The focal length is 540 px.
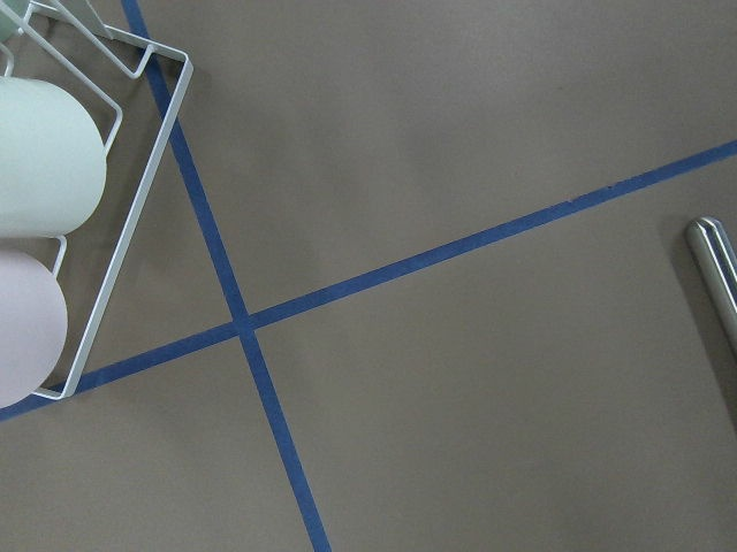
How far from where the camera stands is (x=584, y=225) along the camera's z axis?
0.366 meters

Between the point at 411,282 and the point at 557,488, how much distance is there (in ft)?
0.540

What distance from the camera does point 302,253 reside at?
13.59 inches

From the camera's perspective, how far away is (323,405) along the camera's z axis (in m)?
0.338

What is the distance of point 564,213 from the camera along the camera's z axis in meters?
0.365

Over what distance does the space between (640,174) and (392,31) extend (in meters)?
0.198

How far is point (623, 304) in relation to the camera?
364mm

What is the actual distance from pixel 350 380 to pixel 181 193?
6.31 inches

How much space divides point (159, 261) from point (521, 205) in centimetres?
23.9

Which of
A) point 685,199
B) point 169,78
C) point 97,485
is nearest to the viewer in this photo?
point 97,485

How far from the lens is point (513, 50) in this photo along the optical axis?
1.217 ft

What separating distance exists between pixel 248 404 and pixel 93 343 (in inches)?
3.98

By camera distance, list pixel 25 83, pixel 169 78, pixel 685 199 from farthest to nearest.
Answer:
pixel 685 199
pixel 169 78
pixel 25 83

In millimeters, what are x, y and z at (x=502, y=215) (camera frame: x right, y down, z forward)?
(90, -43, 361)

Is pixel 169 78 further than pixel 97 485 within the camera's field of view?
Yes

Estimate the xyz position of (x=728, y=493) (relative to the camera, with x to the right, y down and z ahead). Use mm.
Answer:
(243, 145, 359)

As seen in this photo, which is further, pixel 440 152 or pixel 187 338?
pixel 440 152

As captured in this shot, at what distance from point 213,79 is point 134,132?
61 millimetres

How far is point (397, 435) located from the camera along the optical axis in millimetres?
341

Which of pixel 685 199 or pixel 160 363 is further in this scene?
pixel 685 199

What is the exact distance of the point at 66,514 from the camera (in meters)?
0.318

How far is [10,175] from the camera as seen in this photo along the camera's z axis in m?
0.211

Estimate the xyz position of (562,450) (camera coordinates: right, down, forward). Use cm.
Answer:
(12.7, 11.2, 35.1)
